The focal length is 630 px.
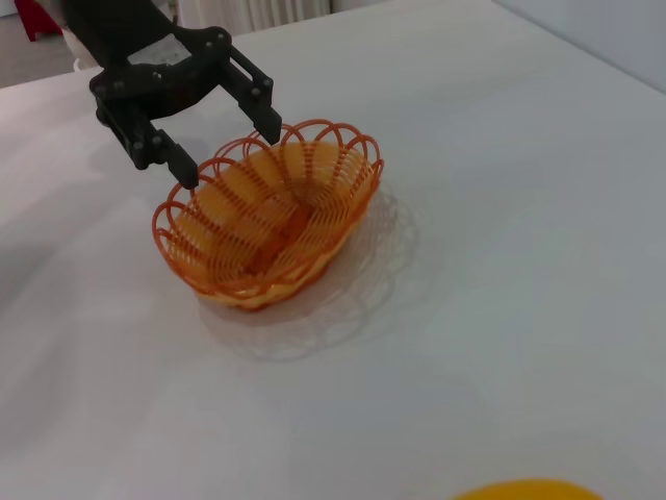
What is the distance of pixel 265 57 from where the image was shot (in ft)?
2.24

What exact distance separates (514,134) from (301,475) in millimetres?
331

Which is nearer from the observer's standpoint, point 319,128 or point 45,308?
point 45,308

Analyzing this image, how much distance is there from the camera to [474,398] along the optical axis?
0.31m

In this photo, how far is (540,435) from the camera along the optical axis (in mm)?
294

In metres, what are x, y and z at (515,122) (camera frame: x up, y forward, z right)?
(0.106, 0.520, 0.144)

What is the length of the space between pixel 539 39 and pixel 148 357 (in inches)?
20.08

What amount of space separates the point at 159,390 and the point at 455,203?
234mm

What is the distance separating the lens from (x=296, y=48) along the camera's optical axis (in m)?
0.70

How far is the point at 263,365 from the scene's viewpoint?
34.3 cm

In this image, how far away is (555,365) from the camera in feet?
1.06

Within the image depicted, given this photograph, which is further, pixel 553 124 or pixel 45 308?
pixel 553 124

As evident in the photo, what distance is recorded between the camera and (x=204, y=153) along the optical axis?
540 millimetres

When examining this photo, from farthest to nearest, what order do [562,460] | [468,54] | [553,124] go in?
[468,54] > [553,124] > [562,460]

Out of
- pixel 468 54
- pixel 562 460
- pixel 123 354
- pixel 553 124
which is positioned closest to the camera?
pixel 562 460

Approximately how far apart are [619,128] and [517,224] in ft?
0.50

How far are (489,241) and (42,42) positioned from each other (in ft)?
8.06

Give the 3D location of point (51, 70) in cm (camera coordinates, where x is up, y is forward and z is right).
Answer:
(61.6, 216.5, -98.1)

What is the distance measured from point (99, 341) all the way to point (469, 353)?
8.34 inches

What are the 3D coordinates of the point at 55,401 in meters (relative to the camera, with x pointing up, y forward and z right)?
(-0.080, 0.338, -0.151)

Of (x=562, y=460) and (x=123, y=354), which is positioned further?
(x=123, y=354)

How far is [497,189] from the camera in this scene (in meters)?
0.45

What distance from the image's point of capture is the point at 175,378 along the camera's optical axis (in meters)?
0.34
